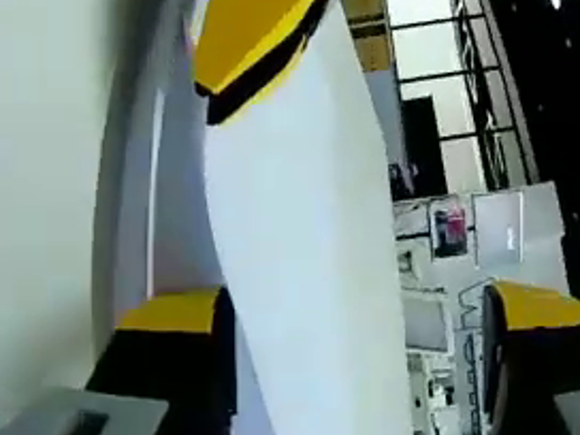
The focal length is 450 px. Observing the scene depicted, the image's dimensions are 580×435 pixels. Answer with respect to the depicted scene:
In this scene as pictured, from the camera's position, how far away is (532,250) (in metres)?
4.899

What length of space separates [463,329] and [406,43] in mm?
3804

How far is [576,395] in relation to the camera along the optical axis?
0.060 meters

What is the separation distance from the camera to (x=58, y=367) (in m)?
0.096

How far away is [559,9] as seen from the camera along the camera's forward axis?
3507mm

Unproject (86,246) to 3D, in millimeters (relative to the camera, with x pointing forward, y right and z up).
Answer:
(112, -54, -10)

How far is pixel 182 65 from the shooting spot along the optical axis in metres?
0.136

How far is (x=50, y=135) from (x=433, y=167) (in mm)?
5632

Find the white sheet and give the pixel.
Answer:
(303, 233)

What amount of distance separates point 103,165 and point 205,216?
42mm

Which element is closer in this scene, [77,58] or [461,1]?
[77,58]

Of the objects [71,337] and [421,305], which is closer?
[71,337]

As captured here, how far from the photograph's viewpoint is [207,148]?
157mm

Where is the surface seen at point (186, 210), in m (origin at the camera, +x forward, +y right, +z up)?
(0.138, -0.032, 0.001)

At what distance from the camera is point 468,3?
17.235ft

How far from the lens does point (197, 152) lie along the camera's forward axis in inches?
5.82

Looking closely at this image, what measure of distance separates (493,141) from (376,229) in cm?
539.7

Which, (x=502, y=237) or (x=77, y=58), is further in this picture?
(x=502, y=237)
